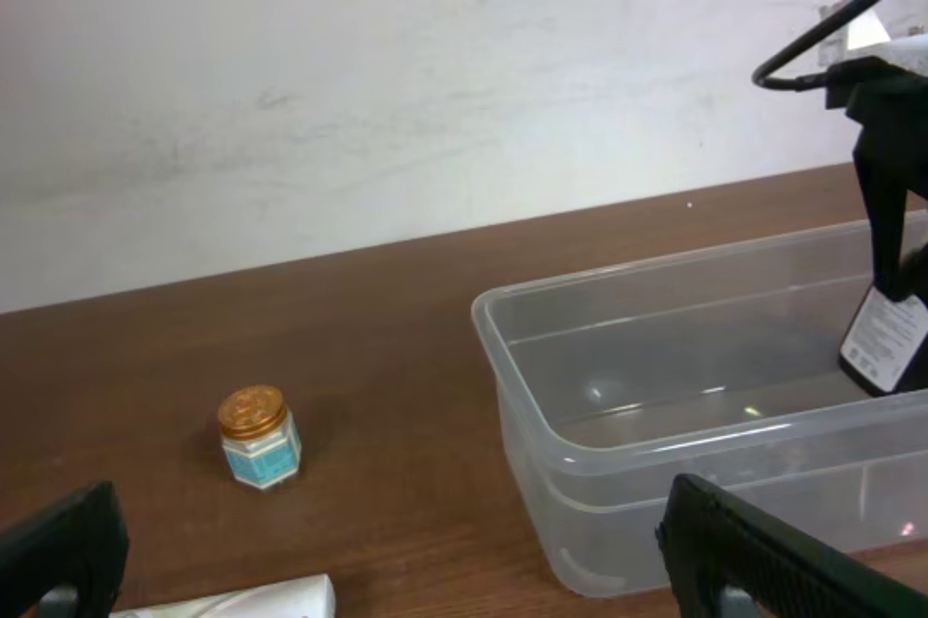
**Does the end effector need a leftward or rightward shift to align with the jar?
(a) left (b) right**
a

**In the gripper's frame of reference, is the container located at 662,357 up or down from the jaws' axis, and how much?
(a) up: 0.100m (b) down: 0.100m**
b

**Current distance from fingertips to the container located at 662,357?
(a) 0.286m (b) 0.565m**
a

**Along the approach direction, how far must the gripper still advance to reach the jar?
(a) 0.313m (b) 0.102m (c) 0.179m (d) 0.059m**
c

